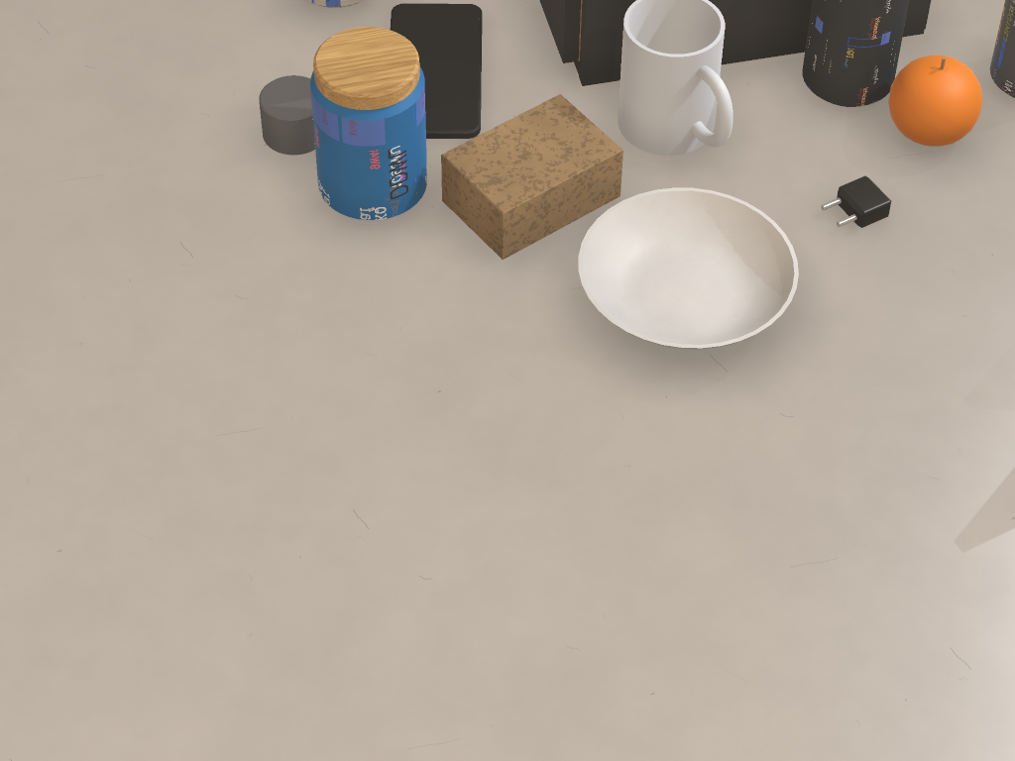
measured depth of the cylinder at [287, 115] (m)	1.62
measured distance the bowl at [688, 268] to the cylinder at [287, 115] (m)	0.31
the box at [531, 175] camera depth (m)	1.56
pixel [332, 6] distance to camera (m)	1.74
lens-to-mug at [669, 84] distance (m)	1.59
